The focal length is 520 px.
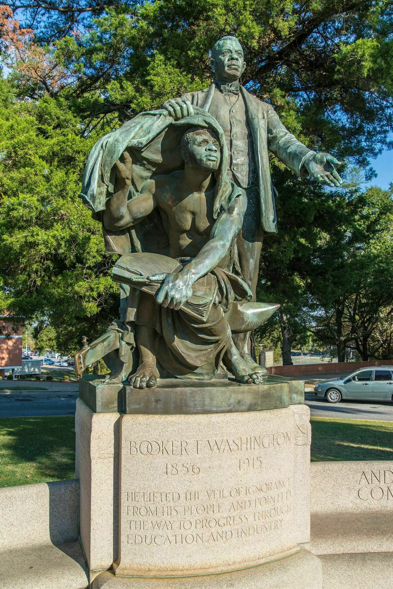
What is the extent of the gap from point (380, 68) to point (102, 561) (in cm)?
1205

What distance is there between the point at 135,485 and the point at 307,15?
13232 mm

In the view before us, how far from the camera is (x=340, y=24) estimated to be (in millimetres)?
12992

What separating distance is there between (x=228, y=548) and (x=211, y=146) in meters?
2.49

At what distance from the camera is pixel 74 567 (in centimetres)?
312

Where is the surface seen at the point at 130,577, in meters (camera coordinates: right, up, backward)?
(-0.36, -1.57, -2.88)

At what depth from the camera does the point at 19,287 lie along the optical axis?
1295 centimetres

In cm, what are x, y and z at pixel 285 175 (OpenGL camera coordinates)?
(228, 305, -1330)

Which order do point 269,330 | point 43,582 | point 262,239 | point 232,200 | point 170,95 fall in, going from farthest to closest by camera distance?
point 269,330, point 170,95, point 262,239, point 232,200, point 43,582

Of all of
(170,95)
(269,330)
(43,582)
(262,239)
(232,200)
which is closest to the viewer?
(43,582)

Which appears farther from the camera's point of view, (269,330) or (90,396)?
(269,330)

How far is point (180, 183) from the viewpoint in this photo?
367 cm

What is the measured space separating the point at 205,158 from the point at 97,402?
1707 millimetres

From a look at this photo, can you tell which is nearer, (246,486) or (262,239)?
(246,486)

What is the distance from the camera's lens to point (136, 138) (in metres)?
3.41

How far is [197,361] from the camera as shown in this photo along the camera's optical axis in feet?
11.0

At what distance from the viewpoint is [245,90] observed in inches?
171

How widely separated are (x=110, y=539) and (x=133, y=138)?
2.49 m

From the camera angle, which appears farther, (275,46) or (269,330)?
(269,330)

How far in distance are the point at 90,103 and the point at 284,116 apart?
5541 millimetres

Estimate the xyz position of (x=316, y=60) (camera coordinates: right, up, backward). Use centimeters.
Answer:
(313, 608, -1344)

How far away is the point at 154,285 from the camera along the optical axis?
3.14 metres

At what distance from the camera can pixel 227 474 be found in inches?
119
